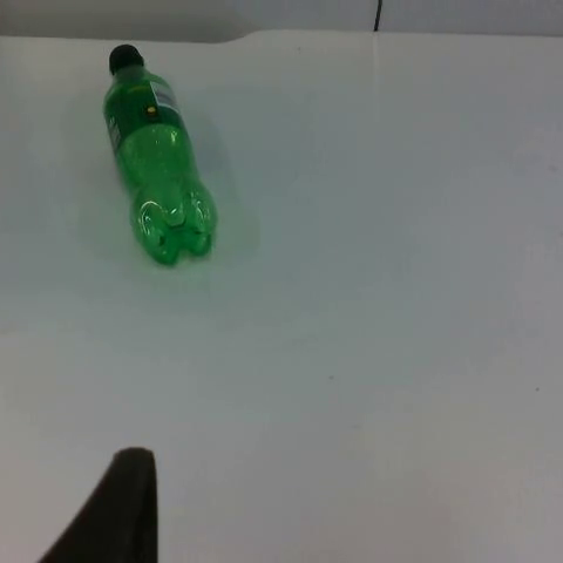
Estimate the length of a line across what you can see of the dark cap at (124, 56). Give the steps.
Physical size ≈ 2.7 cm
Edge pixels: (109, 61), (139, 53)
Apparent size = sqrt((139 - 109)^2 + (61 - 53)^2) = 31 px
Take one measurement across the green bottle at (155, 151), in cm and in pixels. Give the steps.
Physical size ≈ 5.6 cm
Edge pixels: (118, 162), (189, 142)
Apparent size = sqrt((189 - 118)^2 + (162 - 142)^2) = 74 px
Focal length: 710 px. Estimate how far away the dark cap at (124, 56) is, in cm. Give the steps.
Depth = focal length * physical size / apparent size = 710 * 2.7 / 31 = 61.8 cm
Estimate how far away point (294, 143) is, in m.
0.603
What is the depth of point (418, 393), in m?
0.440
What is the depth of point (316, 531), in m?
0.387
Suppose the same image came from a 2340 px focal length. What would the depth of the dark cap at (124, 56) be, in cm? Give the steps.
Depth = focal length * physical size / apparent size = 2340 * 2.7 / 31 = 203.8 cm
